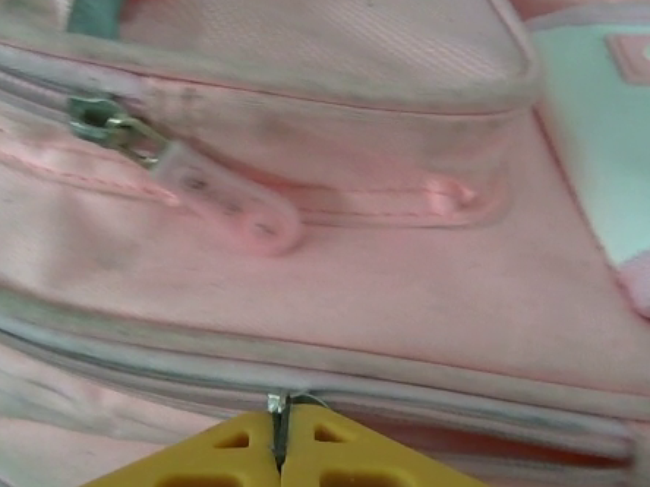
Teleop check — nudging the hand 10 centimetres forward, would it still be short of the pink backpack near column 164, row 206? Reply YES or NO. NO
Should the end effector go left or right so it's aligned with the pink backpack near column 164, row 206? left
